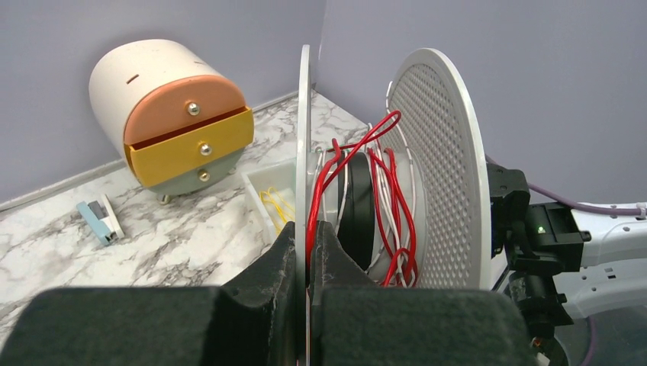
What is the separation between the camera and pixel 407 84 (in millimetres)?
187

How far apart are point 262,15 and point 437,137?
2.483ft

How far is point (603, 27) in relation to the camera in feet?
1.770

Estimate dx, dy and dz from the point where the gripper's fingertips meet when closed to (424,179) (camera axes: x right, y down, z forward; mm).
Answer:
(54, -22, 9)

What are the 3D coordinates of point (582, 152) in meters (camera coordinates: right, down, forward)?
(0.501, -0.068, 0.639)

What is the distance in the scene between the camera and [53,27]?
0.509 metres

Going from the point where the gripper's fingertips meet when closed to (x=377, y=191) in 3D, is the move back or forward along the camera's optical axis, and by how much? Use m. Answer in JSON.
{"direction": "forward", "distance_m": 0.020}

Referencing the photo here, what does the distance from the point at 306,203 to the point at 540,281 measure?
49.8cm

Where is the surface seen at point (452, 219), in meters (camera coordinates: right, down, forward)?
(0.051, 0.013, 0.134)

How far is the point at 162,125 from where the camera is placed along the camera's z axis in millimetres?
524

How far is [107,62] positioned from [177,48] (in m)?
0.117

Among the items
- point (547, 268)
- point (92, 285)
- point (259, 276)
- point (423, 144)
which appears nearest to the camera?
point (259, 276)

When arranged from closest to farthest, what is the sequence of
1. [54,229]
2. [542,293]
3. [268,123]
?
1. [542,293]
2. [54,229]
3. [268,123]

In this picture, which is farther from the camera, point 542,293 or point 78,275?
point 78,275

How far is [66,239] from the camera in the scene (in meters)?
0.573

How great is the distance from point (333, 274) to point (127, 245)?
0.618 meters

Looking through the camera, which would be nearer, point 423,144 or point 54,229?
point 423,144

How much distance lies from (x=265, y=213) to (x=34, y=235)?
1.329 ft

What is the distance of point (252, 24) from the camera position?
76.5cm

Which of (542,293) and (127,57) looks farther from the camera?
(127,57)

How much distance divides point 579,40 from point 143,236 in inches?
33.45

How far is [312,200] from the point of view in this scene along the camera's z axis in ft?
0.430

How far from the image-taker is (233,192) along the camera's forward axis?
70.2 centimetres

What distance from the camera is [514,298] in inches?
19.85

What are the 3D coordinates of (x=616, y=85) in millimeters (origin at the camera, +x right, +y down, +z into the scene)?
(497, -175, 561)

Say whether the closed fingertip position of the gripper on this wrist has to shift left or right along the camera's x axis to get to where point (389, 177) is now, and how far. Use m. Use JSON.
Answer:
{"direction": "right", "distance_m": 0.039}

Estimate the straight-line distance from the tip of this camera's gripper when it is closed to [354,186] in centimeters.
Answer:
3.6
